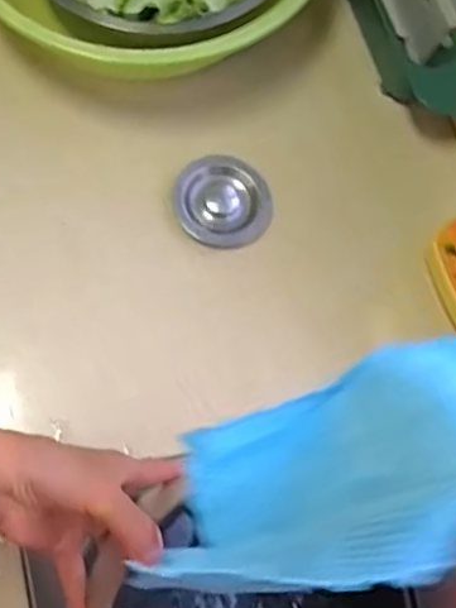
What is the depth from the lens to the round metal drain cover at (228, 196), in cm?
63.5
